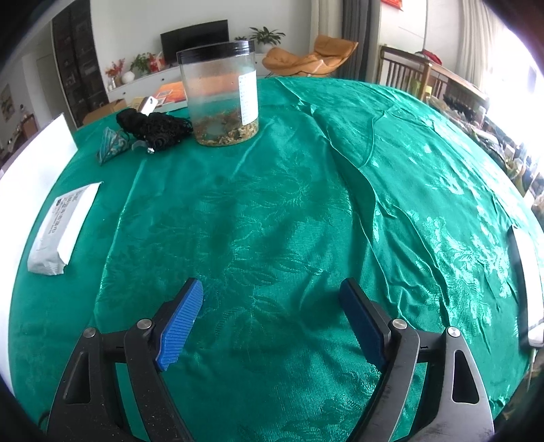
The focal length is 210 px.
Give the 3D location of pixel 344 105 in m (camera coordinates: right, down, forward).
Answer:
(0.127, -0.202, 0.300)

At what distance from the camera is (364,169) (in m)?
0.182

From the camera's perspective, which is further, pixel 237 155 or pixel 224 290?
pixel 237 155

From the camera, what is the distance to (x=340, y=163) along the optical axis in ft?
0.606

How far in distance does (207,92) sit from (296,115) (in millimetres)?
136

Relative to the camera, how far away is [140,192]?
0.174 meters

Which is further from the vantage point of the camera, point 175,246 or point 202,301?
point 175,246

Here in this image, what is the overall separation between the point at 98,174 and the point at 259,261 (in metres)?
0.252

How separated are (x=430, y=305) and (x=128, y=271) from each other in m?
0.206

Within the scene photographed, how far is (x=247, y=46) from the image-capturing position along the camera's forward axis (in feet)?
0.480

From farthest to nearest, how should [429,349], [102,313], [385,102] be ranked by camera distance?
[385,102], [102,313], [429,349]

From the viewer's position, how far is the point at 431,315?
0.094 meters

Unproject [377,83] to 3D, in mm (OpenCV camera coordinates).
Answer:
(1170, -1542, 1676)

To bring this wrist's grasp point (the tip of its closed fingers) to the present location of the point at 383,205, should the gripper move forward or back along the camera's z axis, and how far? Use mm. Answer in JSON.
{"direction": "forward", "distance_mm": 23}

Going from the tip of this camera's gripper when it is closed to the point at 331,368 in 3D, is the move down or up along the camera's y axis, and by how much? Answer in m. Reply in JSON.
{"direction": "down", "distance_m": 0.036}

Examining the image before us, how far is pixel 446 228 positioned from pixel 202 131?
0.859 ft

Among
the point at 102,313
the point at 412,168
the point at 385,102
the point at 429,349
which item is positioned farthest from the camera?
the point at 385,102

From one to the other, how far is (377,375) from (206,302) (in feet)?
0.342

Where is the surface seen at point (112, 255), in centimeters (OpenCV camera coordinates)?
(-12.3, 2.4, 13.0)

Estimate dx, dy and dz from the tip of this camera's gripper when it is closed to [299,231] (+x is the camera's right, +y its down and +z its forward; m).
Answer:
(0.019, -0.032, 0.011)

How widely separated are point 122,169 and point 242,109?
16.0 centimetres

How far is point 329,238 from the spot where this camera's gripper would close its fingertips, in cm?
4.7

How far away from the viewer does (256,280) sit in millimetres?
119

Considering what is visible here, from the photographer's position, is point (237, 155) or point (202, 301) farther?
point (237, 155)

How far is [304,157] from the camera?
19.4cm

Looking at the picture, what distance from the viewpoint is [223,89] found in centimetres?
16.7

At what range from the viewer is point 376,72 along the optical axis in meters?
1.600
